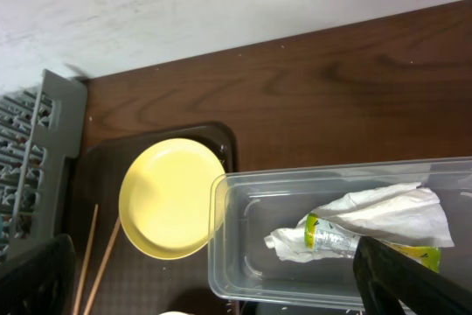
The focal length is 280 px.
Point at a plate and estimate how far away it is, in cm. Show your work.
Location: (173, 173)
Edge pixels: (153, 256), (182, 139)
Size in the image = √((182 − 153)² + (256 − 139)²) = 121 px
Actual size ≈ 18.6 cm
Distance from the camera = focal length × actual size / size in the image = 280 × 18.6 / 121 = 43.0 cm
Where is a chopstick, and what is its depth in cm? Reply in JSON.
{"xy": [93, 223], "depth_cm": 48.7}
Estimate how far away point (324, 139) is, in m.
0.402
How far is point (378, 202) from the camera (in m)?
0.333
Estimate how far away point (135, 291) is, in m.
0.428
